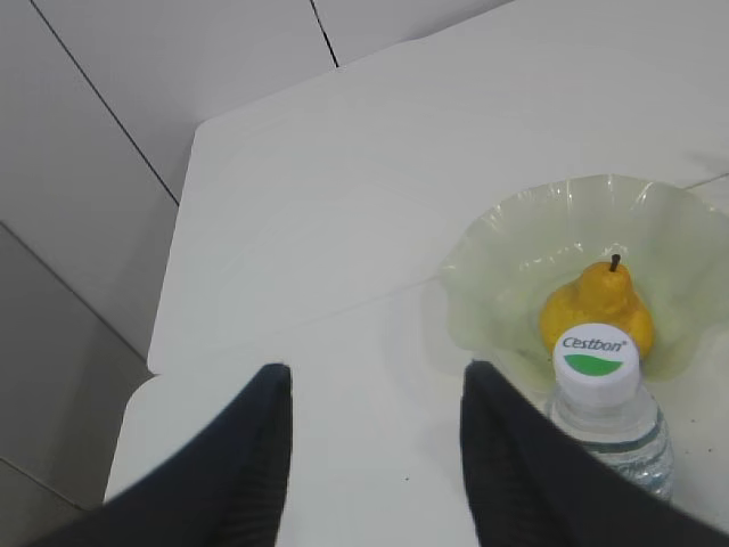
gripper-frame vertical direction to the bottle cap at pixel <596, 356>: Down.
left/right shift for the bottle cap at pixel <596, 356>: Right 3.5 in.
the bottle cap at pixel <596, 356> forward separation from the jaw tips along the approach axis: 3.7 in.
